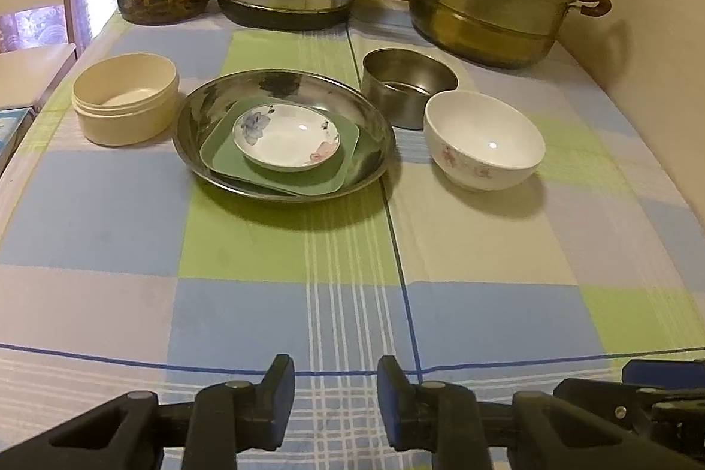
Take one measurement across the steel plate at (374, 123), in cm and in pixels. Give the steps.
Physical size ≈ 21.0 cm
Opposite edges: (175, 130), (395, 142)
Apparent size = √((395 - 175)² + (142 - 130)²) = 220 px
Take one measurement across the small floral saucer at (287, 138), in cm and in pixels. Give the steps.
Physical size ≈ 10.6 cm
Opposite edges: (232, 129), (339, 147)
Apparent size = √((339 - 232)² + (147 - 129)²) = 109 px
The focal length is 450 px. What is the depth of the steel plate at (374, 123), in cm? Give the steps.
Depth = focal length · physical size / apparent size = 450 · 21.0 / 220 = 43.0 cm
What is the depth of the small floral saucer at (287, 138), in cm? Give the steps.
Depth = focal length · physical size / apparent size = 450 · 10.6 / 109 = 43.8 cm
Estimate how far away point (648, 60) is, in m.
0.556
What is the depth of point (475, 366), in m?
0.314
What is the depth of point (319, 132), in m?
0.442
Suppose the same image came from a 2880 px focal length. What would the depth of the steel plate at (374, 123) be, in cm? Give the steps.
Depth = focal length · physical size / apparent size = 2880 · 21.0 / 220 = 274.9 cm
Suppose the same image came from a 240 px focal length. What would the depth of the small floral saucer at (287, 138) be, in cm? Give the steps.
Depth = focal length · physical size / apparent size = 240 · 10.6 / 109 = 23.3 cm
